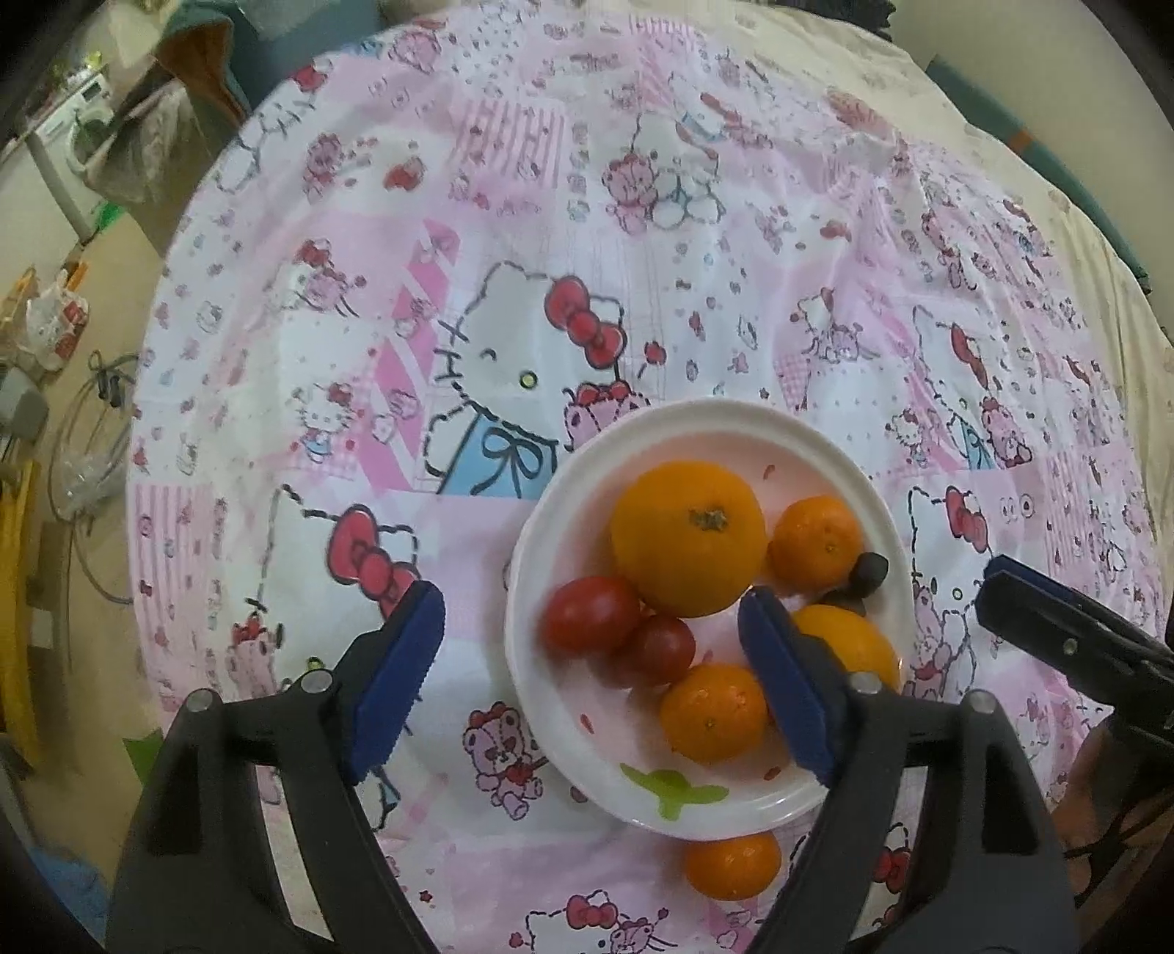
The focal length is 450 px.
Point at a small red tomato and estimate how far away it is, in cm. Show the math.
Position in the image: (593, 614)
Endpoints: (541, 620), (640, 611)
Size in pixels = √((640 - 541)² + (620 - 611)²) = 99 px
True size ≈ 3.7 cm
Depth = focal length · true size / size in pixels = 450 · 3.7 / 99 = 16.8 cm
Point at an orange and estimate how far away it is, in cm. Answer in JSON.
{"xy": [687, 528], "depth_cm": 15.3}
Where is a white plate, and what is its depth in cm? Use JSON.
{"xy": [593, 730], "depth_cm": 15.7}
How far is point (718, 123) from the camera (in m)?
0.332
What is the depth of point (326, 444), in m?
0.165
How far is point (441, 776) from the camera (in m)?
0.138
